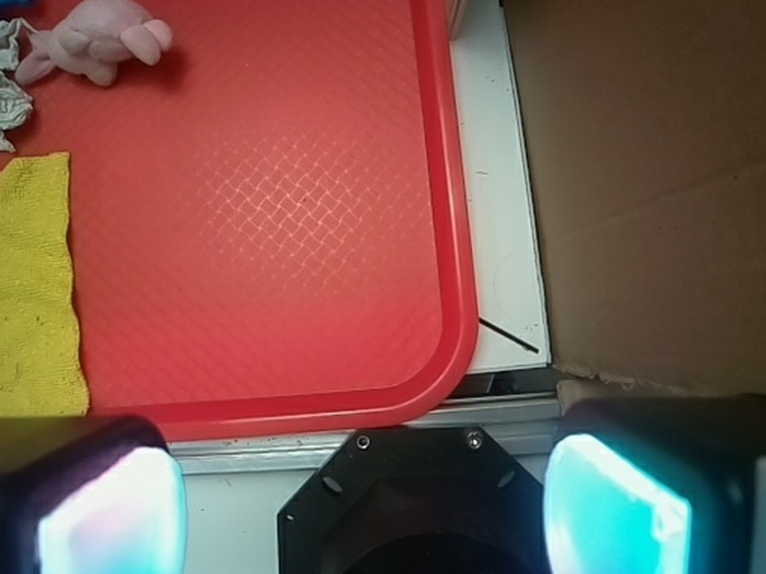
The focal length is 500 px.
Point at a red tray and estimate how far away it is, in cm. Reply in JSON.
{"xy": [269, 241], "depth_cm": 29.0}
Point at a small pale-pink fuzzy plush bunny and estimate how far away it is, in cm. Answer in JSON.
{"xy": [107, 30], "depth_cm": 26.4}
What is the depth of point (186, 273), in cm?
29.0
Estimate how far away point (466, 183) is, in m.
0.289
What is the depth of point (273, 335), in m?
0.285
